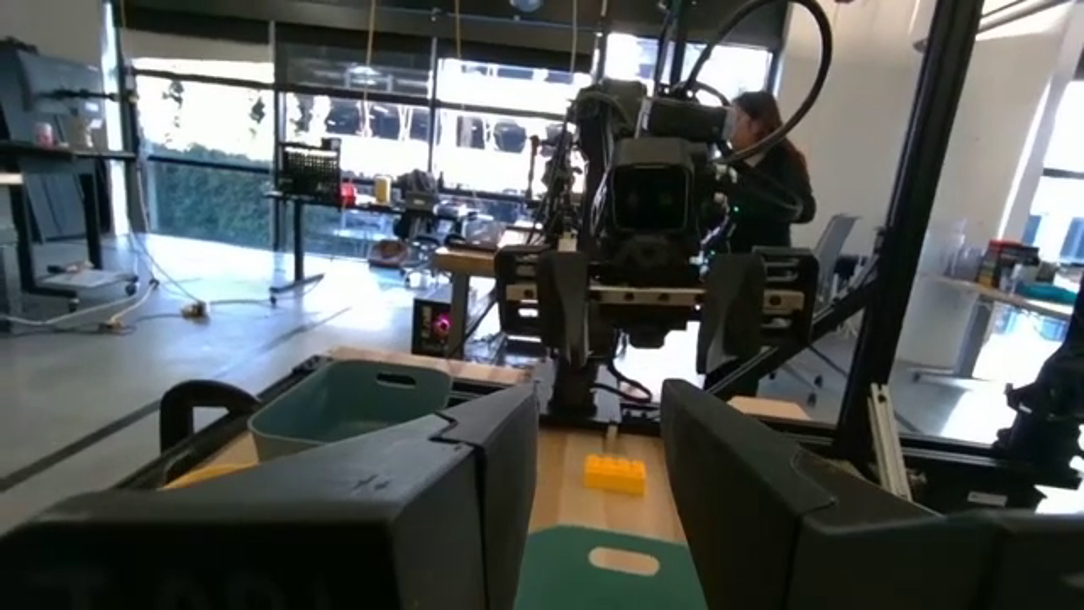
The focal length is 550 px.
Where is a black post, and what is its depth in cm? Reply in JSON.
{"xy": [957, 36], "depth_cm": 58.2}
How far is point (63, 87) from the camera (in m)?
3.144
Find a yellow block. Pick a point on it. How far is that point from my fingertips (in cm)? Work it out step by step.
Where the fingertips would meet: pixel (598, 406), depth: about 11.0 cm
Yellow block: pixel (615, 473), depth: about 59.2 cm
Ahead = object depth - fingertip depth = 59.2 - 11.0 = 48.2 cm
Right of the fingertips: about 6.3 cm
Down from the fingertips: about 15.7 cm
Distance = sqrt(ahead^2 + right^2 + down^2) = sqrt(48.2^2 + 6.3^2 + 15.7^2) = 51.1 cm
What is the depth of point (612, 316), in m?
0.341
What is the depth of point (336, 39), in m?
4.048
